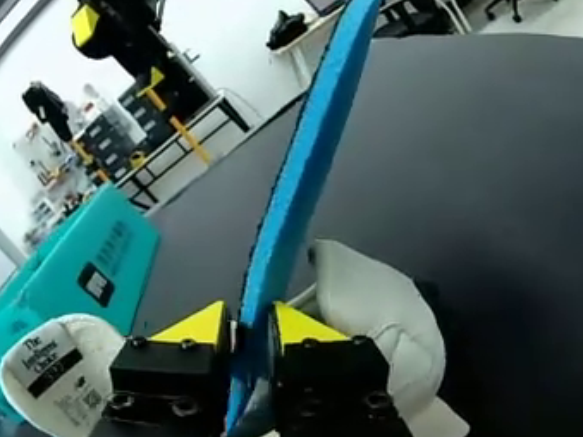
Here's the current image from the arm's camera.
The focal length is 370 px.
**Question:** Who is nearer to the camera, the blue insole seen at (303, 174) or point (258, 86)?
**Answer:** the blue insole seen at (303, 174)

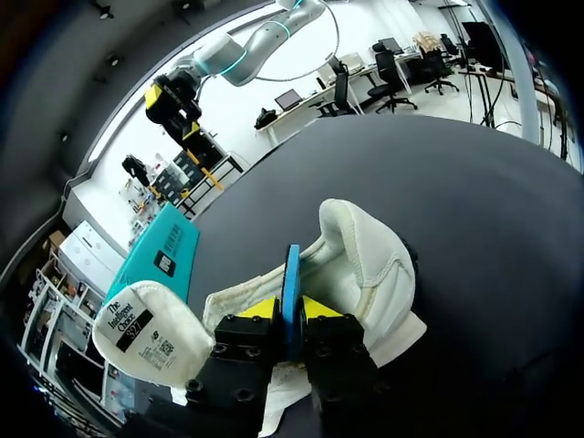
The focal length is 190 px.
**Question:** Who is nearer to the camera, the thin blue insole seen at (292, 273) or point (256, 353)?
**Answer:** point (256, 353)

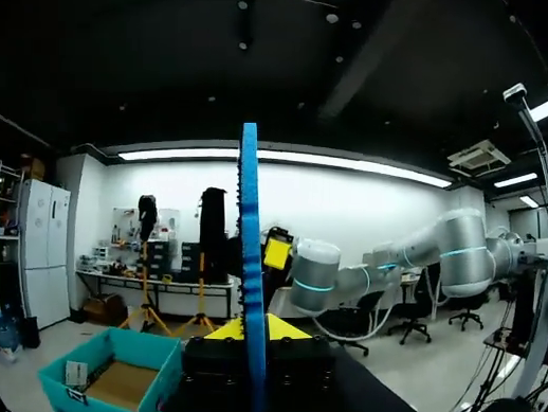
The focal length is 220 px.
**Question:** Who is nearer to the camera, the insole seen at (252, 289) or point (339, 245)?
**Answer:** the insole seen at (252, 289)

